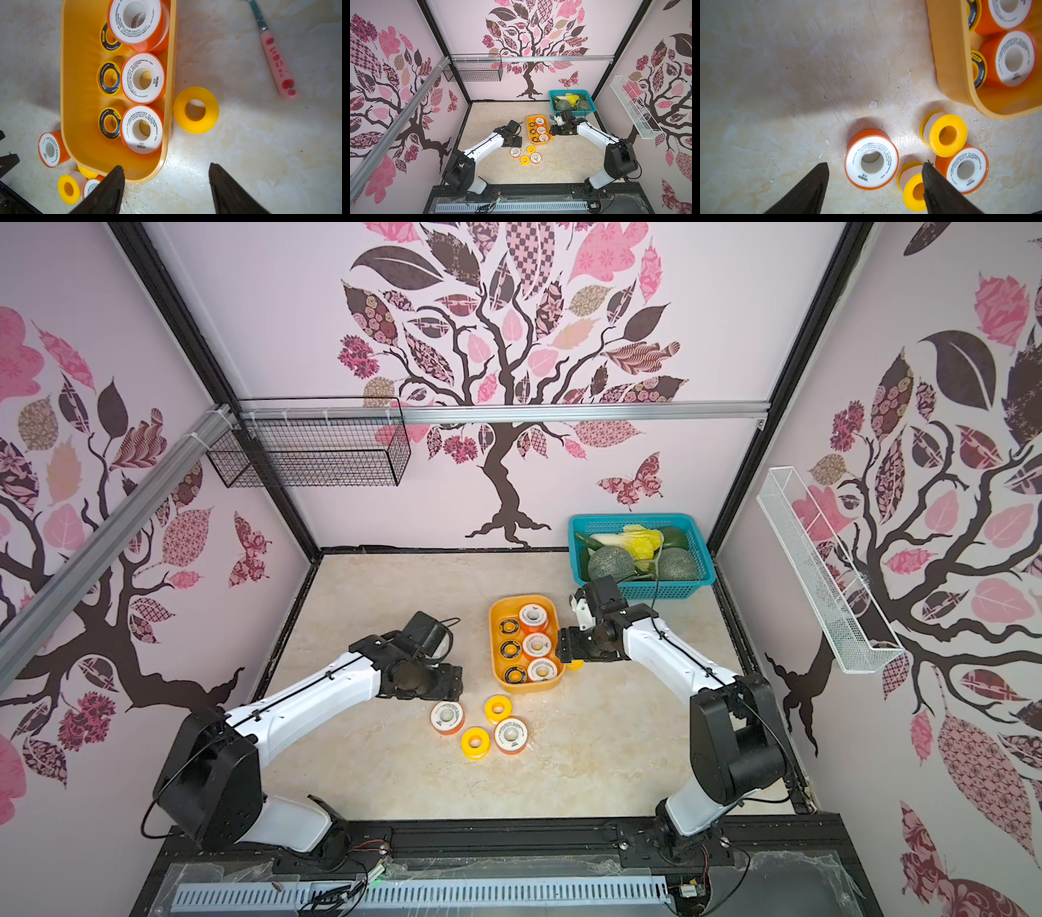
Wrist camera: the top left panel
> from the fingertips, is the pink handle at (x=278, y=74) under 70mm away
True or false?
false
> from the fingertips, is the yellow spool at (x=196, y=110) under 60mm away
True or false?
false
